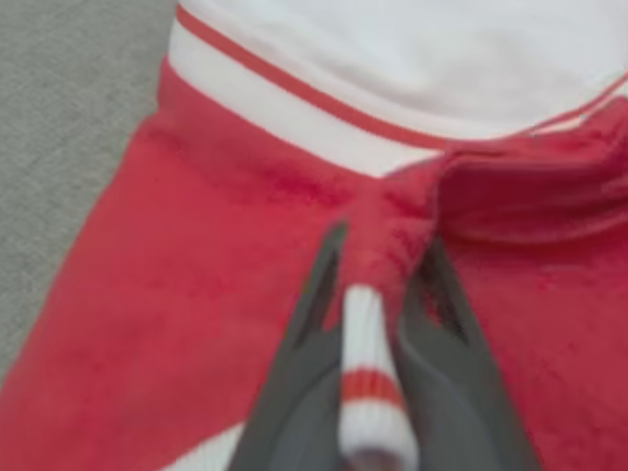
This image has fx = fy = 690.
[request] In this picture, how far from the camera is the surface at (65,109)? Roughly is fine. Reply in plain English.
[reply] The surface at (65,109) lies at roughly 192 millimetres from the camera.
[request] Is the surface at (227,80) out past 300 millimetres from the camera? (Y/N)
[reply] N
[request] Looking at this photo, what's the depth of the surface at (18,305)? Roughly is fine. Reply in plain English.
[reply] The surface at (18,305) has a depth from the camera of 153 millimetres.
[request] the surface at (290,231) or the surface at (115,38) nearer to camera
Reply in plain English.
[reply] Between the surface at (290,231) and the surface at (115,38), the one closer to the camera is the surface at (290,231).
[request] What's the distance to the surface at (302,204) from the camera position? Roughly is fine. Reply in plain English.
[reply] In camera coordinates, the surface at (302,204) has a depth of 140 millimetres.
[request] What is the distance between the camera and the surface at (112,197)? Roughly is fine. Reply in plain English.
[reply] The estimated depth of the surface at (112,197) from the camera is 154 millimetres.
